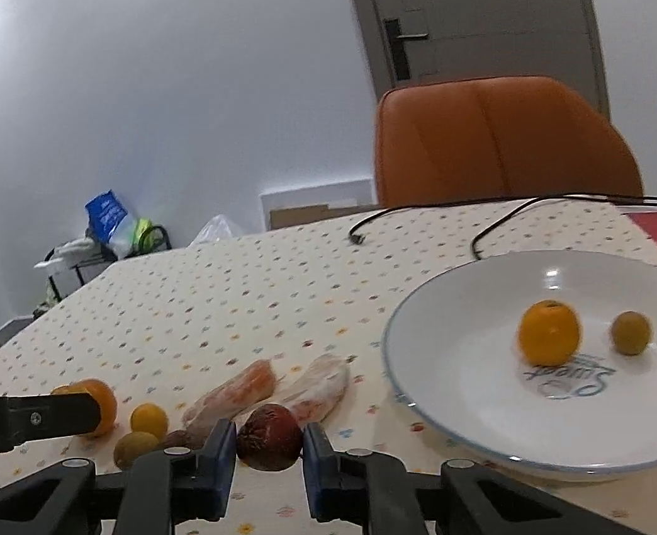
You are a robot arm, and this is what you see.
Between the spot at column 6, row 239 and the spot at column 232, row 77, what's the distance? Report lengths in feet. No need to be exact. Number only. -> 5
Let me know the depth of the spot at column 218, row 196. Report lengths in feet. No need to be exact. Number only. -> 6
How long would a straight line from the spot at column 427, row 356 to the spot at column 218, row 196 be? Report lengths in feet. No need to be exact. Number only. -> 6
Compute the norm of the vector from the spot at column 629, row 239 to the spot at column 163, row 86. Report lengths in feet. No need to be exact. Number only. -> 6
